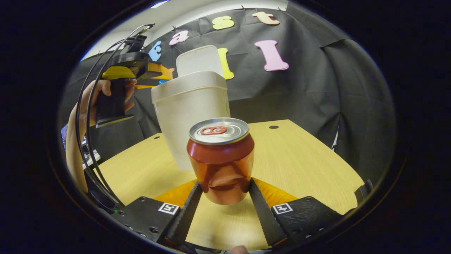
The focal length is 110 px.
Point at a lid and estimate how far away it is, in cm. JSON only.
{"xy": [221, 131], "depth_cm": 9.7}
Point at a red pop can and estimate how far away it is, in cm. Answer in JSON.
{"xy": [220, 147], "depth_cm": 8.3}
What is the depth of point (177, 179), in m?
0.281
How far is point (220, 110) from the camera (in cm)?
27.5
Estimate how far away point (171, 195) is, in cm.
8.7
